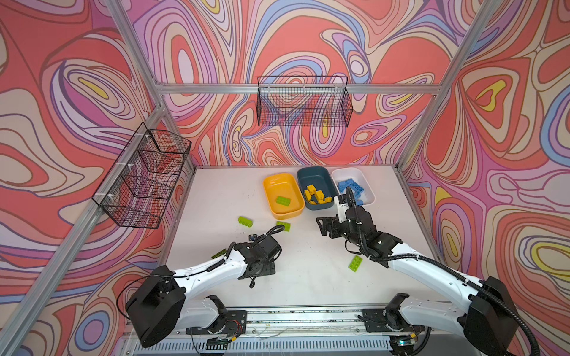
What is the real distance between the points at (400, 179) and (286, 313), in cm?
93.9
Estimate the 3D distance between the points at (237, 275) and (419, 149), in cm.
107.0
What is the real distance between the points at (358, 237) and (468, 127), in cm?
63.4
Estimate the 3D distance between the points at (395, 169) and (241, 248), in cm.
105.1
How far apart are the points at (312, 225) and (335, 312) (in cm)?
35.3
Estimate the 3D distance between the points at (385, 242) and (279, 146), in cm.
77.9
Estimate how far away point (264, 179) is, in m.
1.122
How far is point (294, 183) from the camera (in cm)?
108.7
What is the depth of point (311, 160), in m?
1.272
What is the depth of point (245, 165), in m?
1.274
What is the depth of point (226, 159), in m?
1.255
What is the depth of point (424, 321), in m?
0.573
